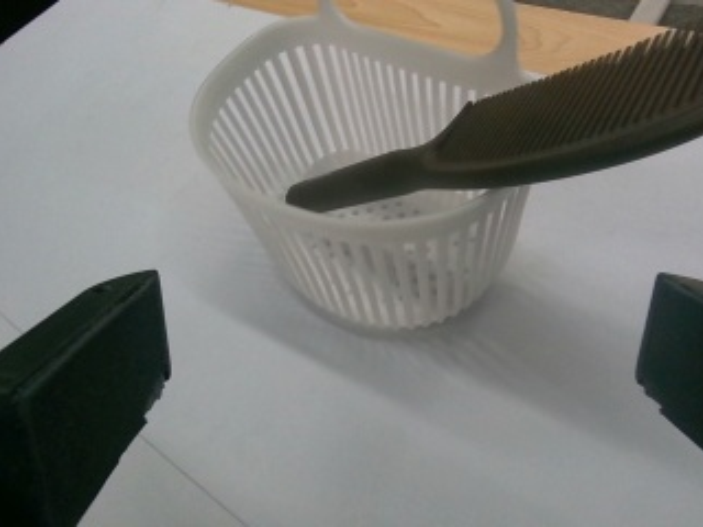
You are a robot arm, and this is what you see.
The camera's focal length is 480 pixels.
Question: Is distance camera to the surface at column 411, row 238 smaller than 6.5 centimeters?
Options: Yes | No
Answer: No

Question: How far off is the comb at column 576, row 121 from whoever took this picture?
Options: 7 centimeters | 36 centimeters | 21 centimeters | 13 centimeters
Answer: 13 centimeters

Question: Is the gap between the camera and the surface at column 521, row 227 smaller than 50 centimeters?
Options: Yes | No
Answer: Yes

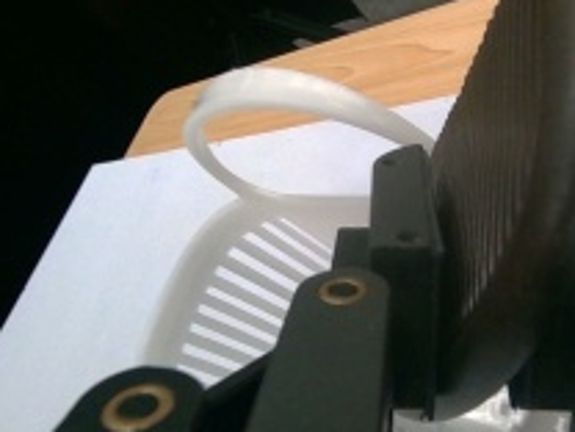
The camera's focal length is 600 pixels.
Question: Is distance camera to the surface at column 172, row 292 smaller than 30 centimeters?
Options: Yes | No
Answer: Yes

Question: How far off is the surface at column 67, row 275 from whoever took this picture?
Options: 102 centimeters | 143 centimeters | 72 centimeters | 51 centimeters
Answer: 51 centimeters

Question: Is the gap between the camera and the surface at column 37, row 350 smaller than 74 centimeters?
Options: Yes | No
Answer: Yes

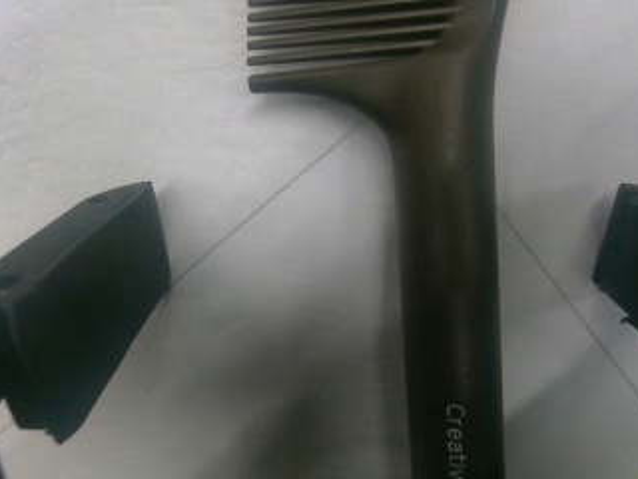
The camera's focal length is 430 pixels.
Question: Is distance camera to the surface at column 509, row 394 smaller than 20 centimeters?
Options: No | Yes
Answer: Yes

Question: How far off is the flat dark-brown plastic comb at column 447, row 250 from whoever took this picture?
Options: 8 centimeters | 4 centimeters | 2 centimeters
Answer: 8 centimeters

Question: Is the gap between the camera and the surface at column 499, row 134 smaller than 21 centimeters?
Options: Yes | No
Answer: Yes

